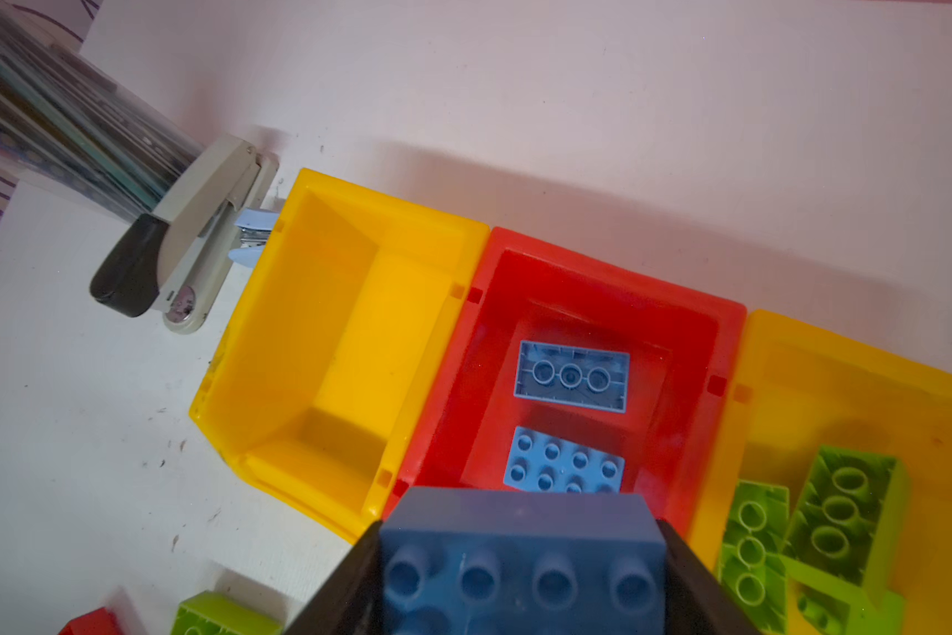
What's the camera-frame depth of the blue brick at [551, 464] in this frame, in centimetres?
The blue brick at [551, 464] sits about 21 centimetres away.
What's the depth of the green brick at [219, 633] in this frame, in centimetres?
The green brick at [219, 633] sits about 23 centimetres away.
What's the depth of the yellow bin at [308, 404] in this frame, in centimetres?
The yellow bin at [308, 404] sits about 26 centimetres away.
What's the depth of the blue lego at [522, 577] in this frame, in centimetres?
The blue lego at [522, 577] sits about 7 centimetres away.
